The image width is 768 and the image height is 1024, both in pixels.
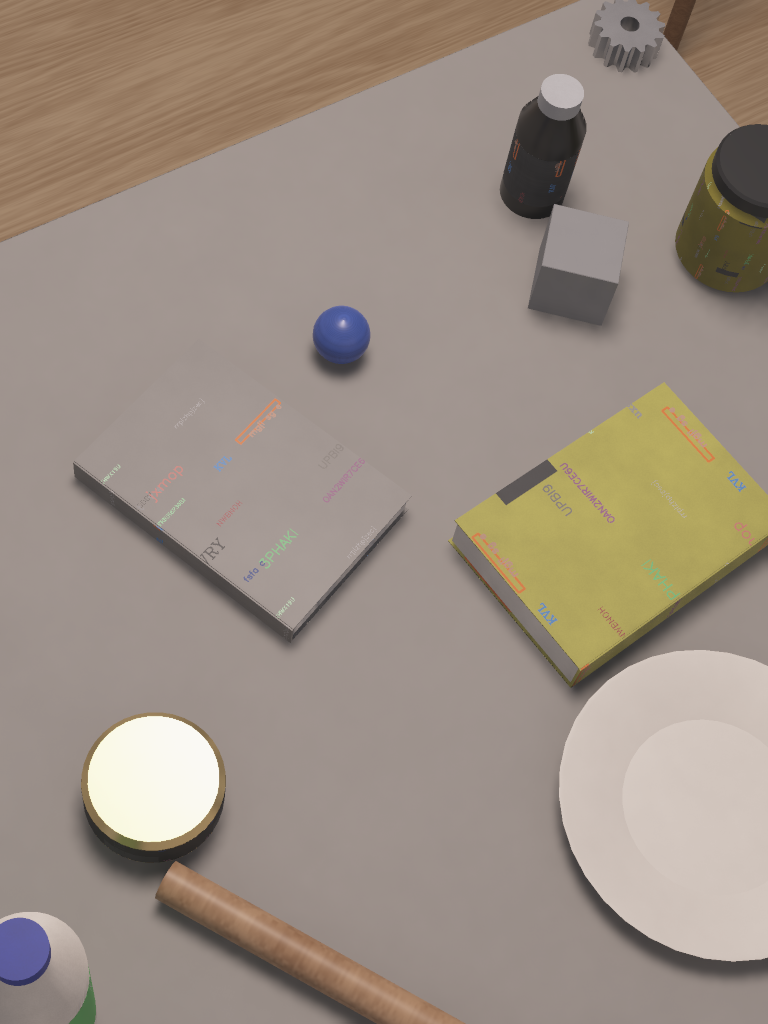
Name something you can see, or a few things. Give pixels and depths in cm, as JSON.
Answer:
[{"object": "ball", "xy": [341, 334], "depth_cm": 117.6}, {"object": "book", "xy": [615, 532], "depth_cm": 113.8}]

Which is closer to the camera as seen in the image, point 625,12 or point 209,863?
point 209,863

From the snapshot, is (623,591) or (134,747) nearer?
(134,747)

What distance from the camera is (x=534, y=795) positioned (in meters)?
1.084

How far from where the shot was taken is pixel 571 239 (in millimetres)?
1211

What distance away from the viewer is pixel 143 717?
104.3 centimetres

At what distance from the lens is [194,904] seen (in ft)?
3.305

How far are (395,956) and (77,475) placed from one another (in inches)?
14.63

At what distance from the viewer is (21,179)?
2.386 m

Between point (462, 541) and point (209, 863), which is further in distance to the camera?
point (462, 541)

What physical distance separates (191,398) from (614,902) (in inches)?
16.72

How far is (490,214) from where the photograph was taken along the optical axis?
4.202ft

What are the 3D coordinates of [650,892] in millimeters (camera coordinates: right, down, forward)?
(161, 230, 1054)

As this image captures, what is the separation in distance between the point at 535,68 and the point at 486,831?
23.98 inches

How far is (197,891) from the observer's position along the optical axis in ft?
3.311

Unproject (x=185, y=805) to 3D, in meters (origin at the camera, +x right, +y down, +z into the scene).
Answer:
(-0.116, 0.172, 1.021)

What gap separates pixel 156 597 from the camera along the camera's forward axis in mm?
1116

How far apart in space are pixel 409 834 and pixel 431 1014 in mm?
115
